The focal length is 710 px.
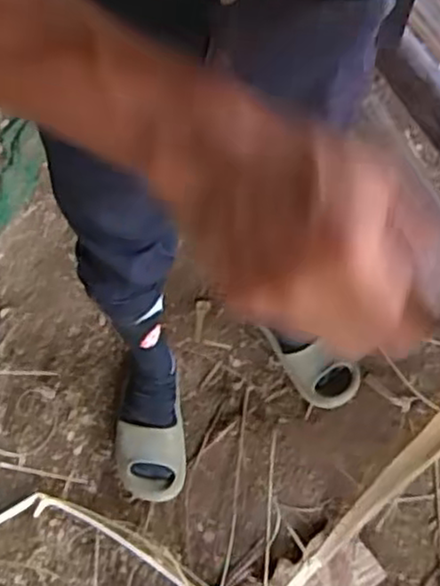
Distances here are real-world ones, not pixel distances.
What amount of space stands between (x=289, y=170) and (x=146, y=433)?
0.91 metres

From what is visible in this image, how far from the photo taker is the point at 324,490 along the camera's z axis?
3.824ft

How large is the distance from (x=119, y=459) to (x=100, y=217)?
0.52m

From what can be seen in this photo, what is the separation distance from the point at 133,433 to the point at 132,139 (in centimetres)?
89.5

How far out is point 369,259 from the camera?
28.4cm

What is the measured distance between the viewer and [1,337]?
123.0cm

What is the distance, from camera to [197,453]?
1.18 metres

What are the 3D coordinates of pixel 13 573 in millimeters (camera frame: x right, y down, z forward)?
(-330, 446, 1079)

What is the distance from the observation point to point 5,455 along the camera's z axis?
1157mm

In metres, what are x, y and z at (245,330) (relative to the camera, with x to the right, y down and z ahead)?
(0.039, 0.070, 1.295)

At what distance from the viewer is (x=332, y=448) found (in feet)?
3.92

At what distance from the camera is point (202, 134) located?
296 mm

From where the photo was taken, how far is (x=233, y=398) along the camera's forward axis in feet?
4.05

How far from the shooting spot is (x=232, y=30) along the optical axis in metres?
0.49

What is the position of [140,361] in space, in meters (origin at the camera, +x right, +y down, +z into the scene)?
(-0.138, 0.117, 1.179)
